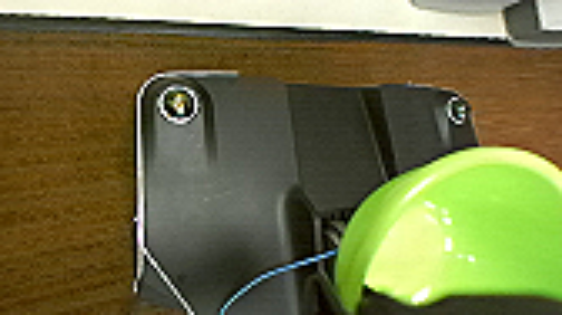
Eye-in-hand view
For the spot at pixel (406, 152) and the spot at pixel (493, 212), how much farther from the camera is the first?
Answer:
42.2 cm
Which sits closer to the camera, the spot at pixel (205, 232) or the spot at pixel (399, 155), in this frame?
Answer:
the spot at pixel (205, 232)
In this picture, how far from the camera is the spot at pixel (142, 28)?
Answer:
72.4 cm
